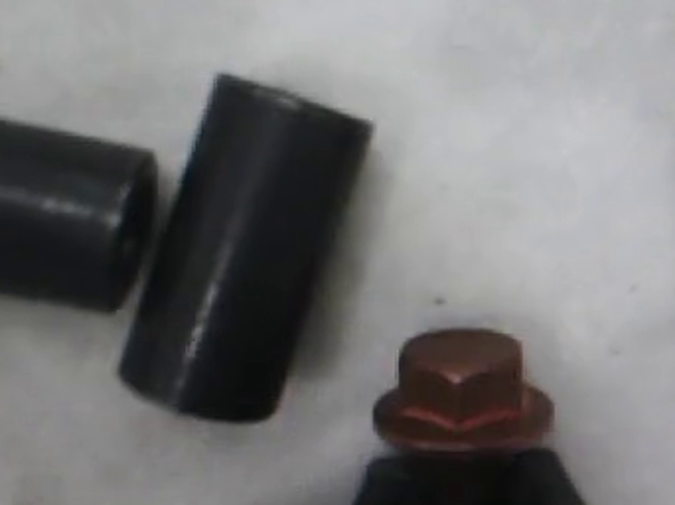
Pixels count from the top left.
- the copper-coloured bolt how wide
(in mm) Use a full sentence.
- The true width of the copper-coloured bolt is 17 mm.
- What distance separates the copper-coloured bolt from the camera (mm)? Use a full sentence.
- In camera coordinates, the copper-coloured bolt has a depth of 100 mm.
